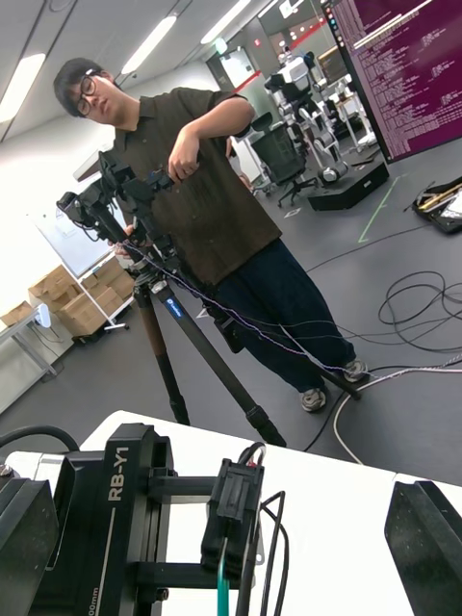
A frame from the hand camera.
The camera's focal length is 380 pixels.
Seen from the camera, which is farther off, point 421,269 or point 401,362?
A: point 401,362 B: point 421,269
B
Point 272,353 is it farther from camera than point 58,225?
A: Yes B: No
B
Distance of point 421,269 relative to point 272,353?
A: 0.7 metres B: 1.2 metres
B
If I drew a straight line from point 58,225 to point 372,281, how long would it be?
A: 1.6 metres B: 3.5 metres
B
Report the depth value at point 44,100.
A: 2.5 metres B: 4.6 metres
B
